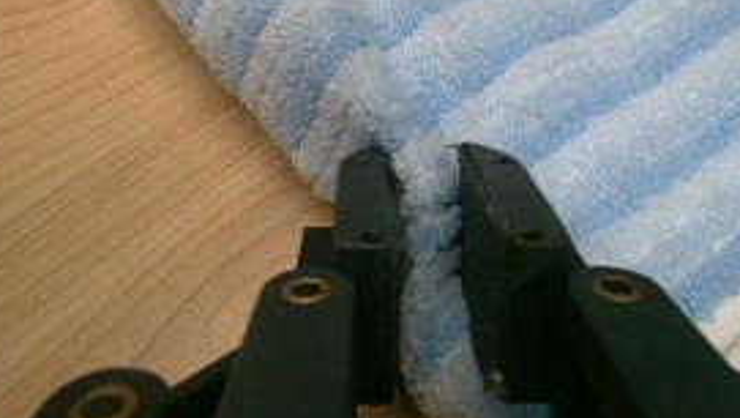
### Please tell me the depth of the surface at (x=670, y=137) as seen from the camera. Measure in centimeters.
roughly 10.8 cm

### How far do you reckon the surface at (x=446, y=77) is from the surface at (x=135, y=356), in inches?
roughly 2.9 in

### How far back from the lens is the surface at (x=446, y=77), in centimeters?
roughly 10.4 cm

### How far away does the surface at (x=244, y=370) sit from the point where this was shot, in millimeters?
roughly 58 mm

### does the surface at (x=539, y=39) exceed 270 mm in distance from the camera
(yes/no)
no

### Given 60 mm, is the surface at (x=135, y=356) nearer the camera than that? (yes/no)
no

